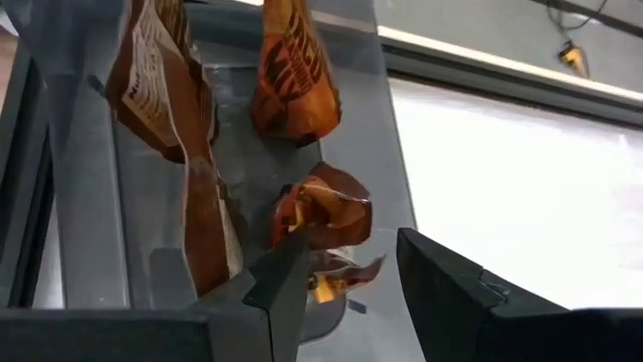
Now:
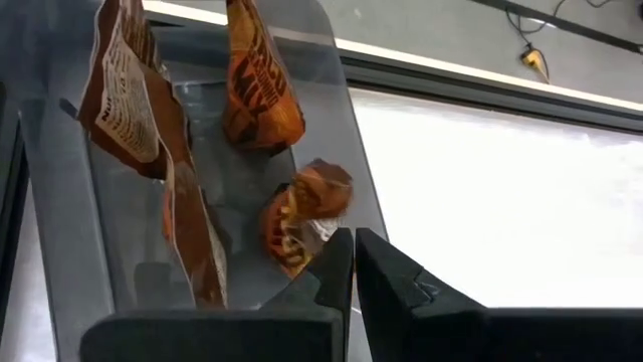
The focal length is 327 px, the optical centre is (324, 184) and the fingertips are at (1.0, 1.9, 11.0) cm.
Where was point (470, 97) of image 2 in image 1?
[512, 92]
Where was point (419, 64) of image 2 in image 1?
[462, 56]
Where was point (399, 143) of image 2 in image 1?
[436, 139]
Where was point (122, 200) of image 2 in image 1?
[144, 183]
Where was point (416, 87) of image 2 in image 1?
[456, 80]
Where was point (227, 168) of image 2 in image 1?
[251, 156]
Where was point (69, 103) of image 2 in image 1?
[97, 79]
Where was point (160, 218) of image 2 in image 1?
[179, 205]
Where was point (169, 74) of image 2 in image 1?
[199, 55]
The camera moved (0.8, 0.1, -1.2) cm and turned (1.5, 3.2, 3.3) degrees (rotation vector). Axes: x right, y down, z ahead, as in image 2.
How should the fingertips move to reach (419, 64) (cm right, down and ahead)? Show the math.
In image 1: (462, 56)
Lens distortion: small
Corrected for the turn = (462, 56) rotated by (-1.5, -3.2, -3.3) degrees = (433, 61)
Parallax in x = 433 − 419 = 14 px
Pixels from centre = 433 − 324 = 109 px
Depth = (focal length × move right − pixels from centre × move ahead) ÷ parallax = (327 × 0.8 − 109 × (-1.2)) ÷ 14 = (261.6 − (-130.8)) ÷ 14 = 392.4 ÷ 14 = 28.0 cm
Right of the camera = (x − centre x) × depth ÷ focal length = (419 − 324) × 28.0 ÷ 327 = 8.1 cm
Down from the camera = (y − centre y) × depth ÷ focal length = (64 − 184) × 28.0 ÷ 327 = -10.3 cm
From the fingertips = (right, down, depth) − fingertips = (8.1, -10.3, 28.0) − (1.0, 1.9, 11.0) = (7.1, -12.2, 17.0) cm
Would closing now pinch that exact spot? no
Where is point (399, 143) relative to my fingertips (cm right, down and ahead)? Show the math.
In image 1: (436, 139)
Lens distortion: small
Corrected for the turn = (436, 139) rotated by (-1.5, -3.2, -3.3) degrees = (413, 143)
Parallax in x = 413 − 399 = 14 px
Pixels from centre = 413 − 324 = 89 px
Depth = (focal length × move right − pixels from centre × move ahead) ÷ parallax = (327 × 0.8 − 89 × (-1.2)) ÷ 14 = (261.6 − (-106.8)) ÷ 14 = 368.4 ÷ 14 = 26.3 cm
Right of the camera = (x − centre x) × depth ÷ focal length = (399 − 324) × 26.3 ÷ 327 = 6.0 cm
Down from the camera = (y − centre y) × depth ÷ focal length = (143 − 184) × 26.3 ÷ 327 = -3.3 cm
From the fingertips = (right, down, depth) − fingertips = (6.0, -3.3, 26.3) − (1.0, 1.9, 11.0) = (5.0, -5.2, 15.3) cm
Would closing now pinch that exact spot? no
